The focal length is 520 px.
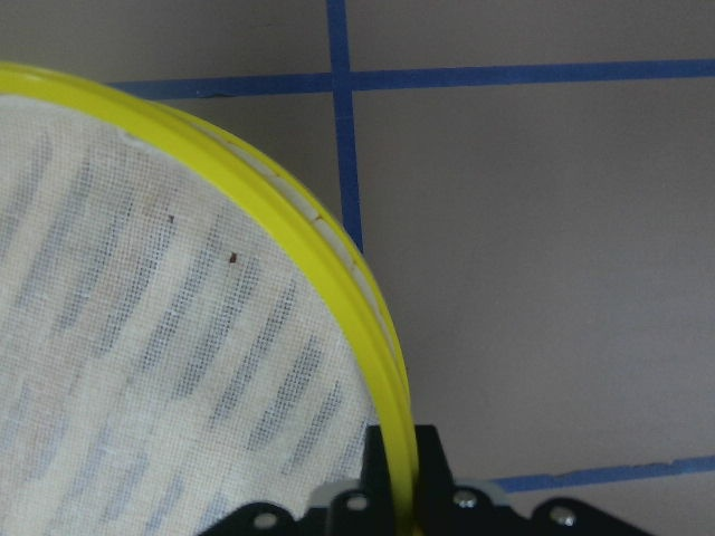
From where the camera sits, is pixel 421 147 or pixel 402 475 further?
pixel 421 147

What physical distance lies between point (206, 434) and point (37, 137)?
10.0 centimetres

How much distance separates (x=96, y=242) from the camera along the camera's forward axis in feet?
0.503

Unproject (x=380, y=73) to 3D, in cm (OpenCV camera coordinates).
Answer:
(0.9, -10.3, 27.7)

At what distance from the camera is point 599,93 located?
0.943ft

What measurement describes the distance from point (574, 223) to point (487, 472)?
0.154 m

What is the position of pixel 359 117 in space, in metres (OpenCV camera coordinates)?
(-0.003, -0.079, 0.279)

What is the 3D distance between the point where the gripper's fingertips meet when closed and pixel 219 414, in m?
0.057

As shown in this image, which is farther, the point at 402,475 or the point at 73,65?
the point at 73,65

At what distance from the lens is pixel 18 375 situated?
0.530ft

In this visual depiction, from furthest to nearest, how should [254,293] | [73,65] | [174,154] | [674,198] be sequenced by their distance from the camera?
[674,198] > [73,65] > [254,293] > [174,154]

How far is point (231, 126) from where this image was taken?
0.274m

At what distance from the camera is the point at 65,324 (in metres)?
0.159

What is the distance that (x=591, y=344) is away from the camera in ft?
0.991

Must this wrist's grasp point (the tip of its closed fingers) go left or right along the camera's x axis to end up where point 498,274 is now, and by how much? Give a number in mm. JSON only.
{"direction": "right", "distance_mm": 65}

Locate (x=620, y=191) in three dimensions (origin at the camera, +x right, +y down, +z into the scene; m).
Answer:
(0.146, -0.042, 0.294)

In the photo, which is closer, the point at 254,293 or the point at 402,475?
the point at 402,475

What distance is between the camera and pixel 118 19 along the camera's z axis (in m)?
0.265

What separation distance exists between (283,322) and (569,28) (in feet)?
0.781

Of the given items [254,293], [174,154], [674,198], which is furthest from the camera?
[674,198]

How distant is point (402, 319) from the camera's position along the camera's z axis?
0.952 feet

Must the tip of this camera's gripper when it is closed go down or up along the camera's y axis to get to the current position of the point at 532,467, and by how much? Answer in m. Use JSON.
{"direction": "down", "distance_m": 0.061}

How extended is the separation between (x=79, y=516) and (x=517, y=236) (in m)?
0.239

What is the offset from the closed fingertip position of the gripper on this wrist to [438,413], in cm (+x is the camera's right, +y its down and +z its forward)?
(3.2, 2.6, 13.8)

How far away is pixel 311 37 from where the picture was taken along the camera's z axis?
0.893ft

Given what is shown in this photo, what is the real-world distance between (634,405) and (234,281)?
26.6 cm

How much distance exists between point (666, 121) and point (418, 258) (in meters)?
0.162
